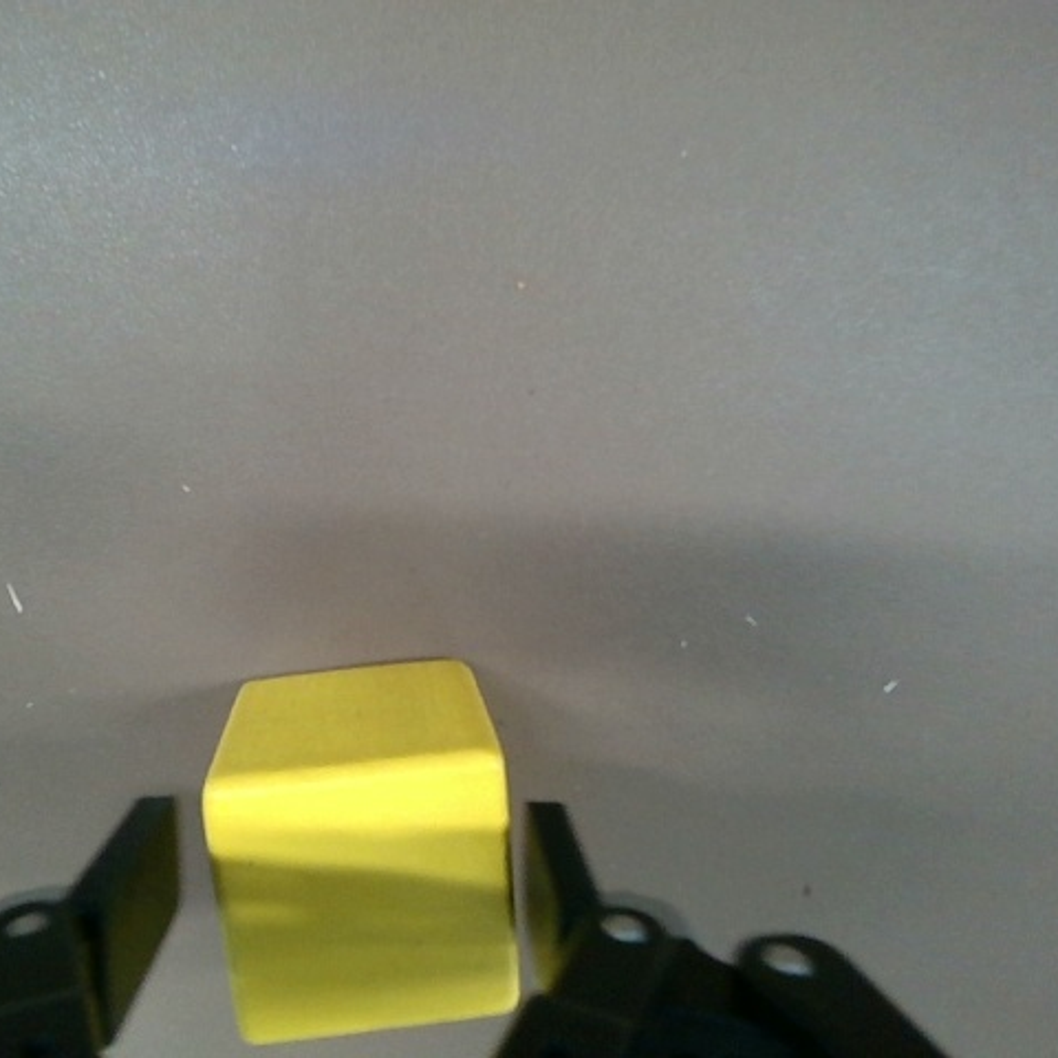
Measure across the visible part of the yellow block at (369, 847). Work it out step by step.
Real span: about 4.7 cm
Opposite edges: (214, 867), (505, 831)
Span in pixels = sqrt((505 - 214)^2 + (867 - 831)^2) = 293 px
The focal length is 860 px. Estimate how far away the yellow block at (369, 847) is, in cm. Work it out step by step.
Distance from the camera = focal length * real span / span in pixels = 860 * 4.7 / 293 = 13.8 cm
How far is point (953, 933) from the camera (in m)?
0.199
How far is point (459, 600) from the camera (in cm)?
18.0
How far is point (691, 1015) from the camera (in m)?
0.103
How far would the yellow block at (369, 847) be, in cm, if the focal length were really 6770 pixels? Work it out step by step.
Distance from the camera = focal length * real span / span in pixels = 6770 * 4.7 / 293 = 108.6 cm
